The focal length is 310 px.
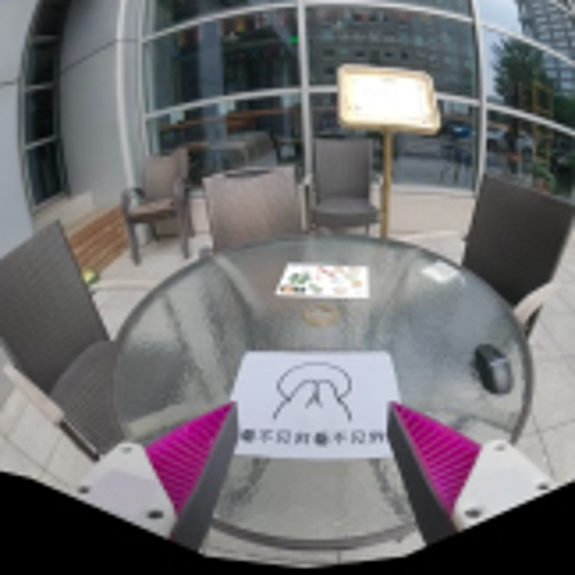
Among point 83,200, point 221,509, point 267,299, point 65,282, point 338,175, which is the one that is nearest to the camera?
point 221,509

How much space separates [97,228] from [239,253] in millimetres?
2577

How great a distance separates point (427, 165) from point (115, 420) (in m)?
3.360

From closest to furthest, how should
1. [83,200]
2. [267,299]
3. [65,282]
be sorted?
1. [267,299]
2. [65,282]
3. [83,200]

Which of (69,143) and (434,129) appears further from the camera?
(69,143)

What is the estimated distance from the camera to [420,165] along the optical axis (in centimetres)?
287.2

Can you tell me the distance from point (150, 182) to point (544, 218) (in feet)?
10.830

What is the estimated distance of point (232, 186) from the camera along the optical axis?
1551 millimetres

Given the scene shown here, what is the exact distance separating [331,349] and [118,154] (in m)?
3.239

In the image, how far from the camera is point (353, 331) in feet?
1.956

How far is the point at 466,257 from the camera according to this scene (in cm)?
131.7

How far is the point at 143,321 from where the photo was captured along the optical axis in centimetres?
68.1

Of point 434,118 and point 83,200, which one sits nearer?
point 434,118

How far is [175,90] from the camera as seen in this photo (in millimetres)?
2767

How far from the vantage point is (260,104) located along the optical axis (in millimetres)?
2752

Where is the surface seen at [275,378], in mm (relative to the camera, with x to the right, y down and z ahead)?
(-22, 152, 508)

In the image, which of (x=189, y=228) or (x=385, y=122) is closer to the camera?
(x=385, y=122)

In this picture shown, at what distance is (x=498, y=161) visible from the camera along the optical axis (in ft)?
8.418

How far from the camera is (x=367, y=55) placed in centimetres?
226.3

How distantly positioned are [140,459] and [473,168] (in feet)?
11.808

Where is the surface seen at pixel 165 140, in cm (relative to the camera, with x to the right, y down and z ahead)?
(-144.2, -169.5, 311.0)

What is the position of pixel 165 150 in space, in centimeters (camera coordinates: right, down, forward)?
(-144.8, -158.3, 317.3)

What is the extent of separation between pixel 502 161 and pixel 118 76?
4198 mm
